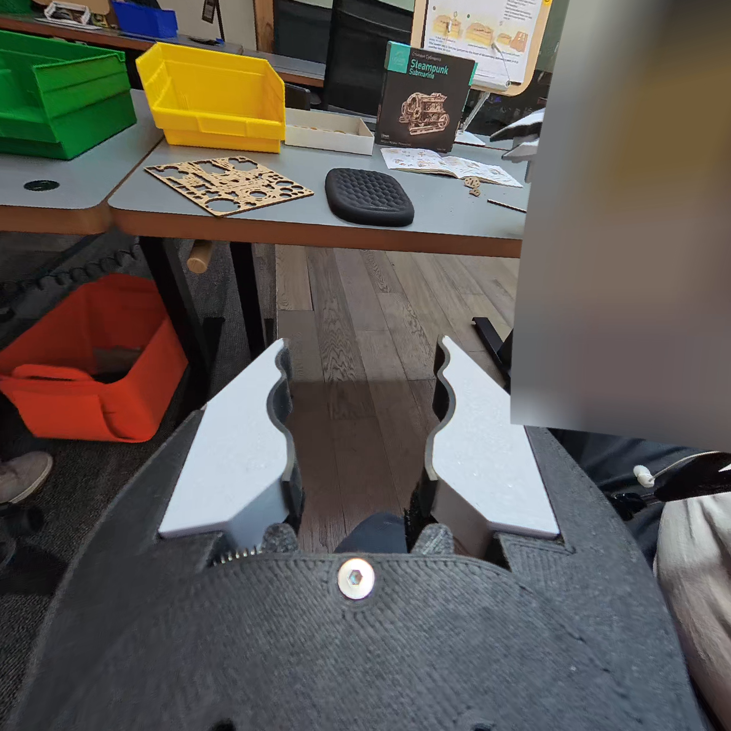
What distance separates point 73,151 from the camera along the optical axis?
0.452 metres

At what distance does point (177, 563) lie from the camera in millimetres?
56

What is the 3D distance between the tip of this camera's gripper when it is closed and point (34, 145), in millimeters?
616

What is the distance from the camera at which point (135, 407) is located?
80.7cm

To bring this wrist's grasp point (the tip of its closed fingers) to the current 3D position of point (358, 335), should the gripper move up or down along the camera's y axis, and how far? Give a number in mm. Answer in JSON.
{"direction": "up", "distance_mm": 121}

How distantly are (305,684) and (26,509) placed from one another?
1.071m

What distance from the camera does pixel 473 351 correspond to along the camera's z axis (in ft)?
4.631

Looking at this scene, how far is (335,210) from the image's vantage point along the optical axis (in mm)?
434

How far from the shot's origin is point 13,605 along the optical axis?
643mm

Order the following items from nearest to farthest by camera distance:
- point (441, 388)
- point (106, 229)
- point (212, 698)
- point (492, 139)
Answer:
1. point (212, 698)
2. point (441, 388)
3. point (106, 229)
4. point (492, 139)

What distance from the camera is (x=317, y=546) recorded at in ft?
2.596

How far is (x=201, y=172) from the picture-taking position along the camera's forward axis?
0.463m

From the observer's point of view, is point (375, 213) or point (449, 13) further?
point (449, 13)

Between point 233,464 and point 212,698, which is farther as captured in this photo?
point 233,464

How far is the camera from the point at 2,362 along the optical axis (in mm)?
732

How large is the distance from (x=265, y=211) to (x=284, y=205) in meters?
0.034

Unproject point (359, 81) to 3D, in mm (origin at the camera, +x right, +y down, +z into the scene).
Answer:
(-28, -1346, 1454)

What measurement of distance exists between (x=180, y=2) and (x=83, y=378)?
3.180 meters

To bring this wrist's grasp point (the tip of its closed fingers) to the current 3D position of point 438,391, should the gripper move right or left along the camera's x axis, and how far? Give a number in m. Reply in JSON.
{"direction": "right", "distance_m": 0.025}

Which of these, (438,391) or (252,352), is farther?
(252,352)

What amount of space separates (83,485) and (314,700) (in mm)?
1105

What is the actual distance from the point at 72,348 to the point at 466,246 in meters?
1.146

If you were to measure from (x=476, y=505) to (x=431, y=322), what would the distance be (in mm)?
1506

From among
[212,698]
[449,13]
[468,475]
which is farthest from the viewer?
[449,13]

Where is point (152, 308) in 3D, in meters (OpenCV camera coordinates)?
(-0.719, -0.193, 1.033)

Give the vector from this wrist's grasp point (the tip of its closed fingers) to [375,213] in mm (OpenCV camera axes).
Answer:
(14, -197, 272)

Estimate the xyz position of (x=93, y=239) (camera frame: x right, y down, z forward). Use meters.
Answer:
(-1.399, -0.649, 1.577)
